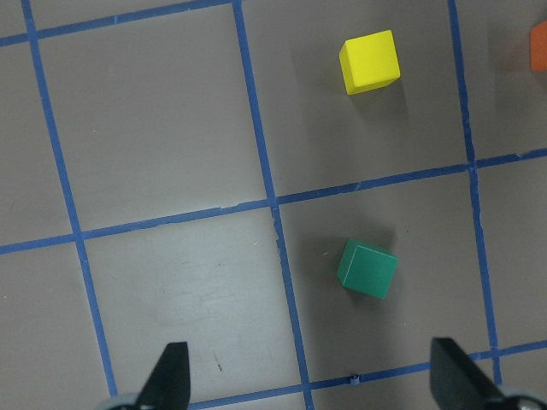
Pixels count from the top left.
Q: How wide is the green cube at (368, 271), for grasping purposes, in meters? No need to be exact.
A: 0.06 meters, roughly.
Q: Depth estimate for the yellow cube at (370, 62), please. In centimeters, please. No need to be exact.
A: Somewhere near 41 centimeters.
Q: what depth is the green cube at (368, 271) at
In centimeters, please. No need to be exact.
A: It's about 43 centimeters away.
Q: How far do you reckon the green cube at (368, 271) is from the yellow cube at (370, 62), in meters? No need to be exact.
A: My estimate is 0.22 meters.
